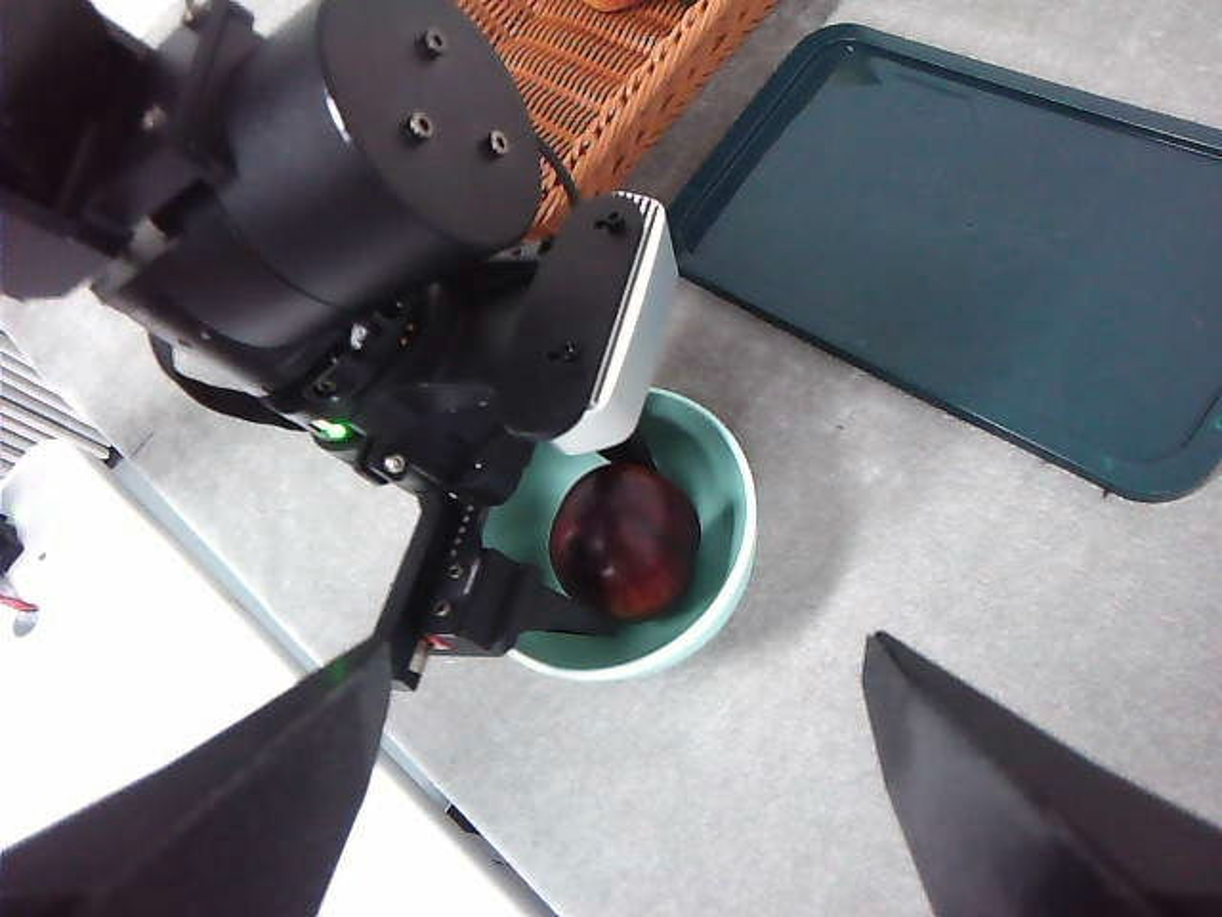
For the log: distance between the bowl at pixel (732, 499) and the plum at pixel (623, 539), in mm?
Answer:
about 46 millimeters
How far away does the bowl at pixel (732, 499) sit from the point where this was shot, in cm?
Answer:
about 32.8 centimeters
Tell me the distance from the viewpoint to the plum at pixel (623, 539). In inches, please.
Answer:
about 12.3 inches
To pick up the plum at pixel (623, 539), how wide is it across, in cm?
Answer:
about 5.7 centimeters
